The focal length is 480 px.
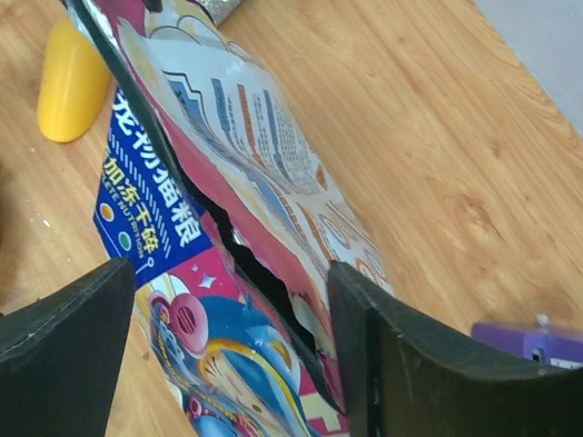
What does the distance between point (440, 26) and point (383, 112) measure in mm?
122

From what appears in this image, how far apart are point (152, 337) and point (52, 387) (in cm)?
20.6

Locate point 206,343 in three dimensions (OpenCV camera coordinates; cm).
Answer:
(-4.0, 5.9, 22.3)

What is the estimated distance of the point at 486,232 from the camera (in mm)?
486

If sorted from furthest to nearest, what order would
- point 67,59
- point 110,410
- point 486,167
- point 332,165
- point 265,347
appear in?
point 486,167
point 332,165
point 67,59
point 265,347
point 110,410

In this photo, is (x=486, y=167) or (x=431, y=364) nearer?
(x=431, y=364)

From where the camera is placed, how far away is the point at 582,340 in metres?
0.387

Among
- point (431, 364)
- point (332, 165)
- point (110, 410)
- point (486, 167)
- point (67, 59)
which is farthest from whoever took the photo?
point (486, 167)

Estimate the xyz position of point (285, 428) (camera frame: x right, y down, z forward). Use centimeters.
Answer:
(-0.3, 9.2, 21.0)

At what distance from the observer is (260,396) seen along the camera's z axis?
0.208 meters

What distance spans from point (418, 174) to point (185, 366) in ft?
1.052

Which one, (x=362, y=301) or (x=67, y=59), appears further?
(x=67, y=59)

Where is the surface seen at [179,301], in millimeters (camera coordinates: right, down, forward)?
(-56, 41, 233)

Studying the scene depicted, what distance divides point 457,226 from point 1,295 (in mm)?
425

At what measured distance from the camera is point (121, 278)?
0.415 ft

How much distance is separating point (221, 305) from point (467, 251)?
333 mm

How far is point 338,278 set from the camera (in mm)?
128

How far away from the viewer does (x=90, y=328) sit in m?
0.100

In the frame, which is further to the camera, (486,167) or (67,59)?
(486,167)

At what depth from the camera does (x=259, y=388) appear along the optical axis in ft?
0.675

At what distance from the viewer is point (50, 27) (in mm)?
439

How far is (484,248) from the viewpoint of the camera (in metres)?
0.483
